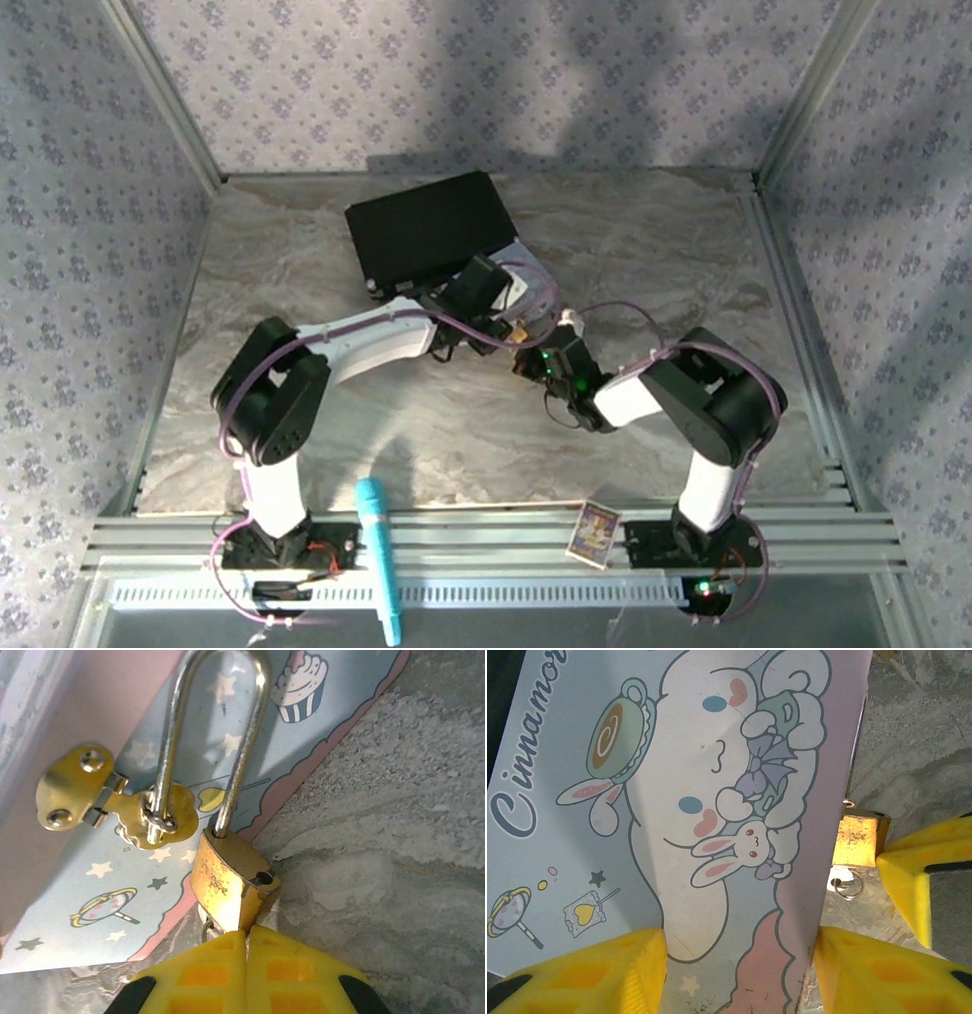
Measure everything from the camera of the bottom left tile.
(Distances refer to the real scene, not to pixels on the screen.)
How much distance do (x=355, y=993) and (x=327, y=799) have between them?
0.191 feet

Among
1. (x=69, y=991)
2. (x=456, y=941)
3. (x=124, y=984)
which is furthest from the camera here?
(x=69, y=991)

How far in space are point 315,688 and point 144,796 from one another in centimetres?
5.4

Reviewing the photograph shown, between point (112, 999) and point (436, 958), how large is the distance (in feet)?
0.479

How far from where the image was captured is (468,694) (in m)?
0.077

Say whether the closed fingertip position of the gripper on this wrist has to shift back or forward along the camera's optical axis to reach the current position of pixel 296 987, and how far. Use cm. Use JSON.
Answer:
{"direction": "back", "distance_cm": 3.4}

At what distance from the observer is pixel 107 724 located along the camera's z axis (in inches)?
2.44

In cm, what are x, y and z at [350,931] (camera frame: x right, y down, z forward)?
(3.0, 2.8, 8.3)

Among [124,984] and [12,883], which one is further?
[124,984]

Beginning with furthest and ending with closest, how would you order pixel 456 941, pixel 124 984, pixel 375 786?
pixel 124 984 → pixel 375 786 → pixel 456 941

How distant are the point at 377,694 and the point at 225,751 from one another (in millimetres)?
53

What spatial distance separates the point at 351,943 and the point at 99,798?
7.6cm

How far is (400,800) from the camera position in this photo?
8.2 cm

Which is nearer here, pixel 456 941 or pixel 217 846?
pixel 456 941

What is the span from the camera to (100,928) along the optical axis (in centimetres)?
10.8

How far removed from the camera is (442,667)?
8.3 cm

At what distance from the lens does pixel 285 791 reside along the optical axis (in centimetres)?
10.3

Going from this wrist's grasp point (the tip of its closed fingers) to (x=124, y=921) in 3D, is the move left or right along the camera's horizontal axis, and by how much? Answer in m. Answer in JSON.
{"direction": "left", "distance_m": 0.046}

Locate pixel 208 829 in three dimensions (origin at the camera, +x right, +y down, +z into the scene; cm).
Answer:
(-1.1, 0.0, 9.6)

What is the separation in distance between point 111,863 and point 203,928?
4.7cm

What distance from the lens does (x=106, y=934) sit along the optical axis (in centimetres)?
11.2

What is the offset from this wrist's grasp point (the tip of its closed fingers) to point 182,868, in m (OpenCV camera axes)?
(-0.023, -0.022, 0.011)

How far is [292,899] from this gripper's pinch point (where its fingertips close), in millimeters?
20

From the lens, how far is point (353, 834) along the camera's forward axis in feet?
0.291

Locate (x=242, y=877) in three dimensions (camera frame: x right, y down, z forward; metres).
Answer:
(0.000, 0.013, 0.085)

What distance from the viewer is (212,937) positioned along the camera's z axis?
11.3 cm
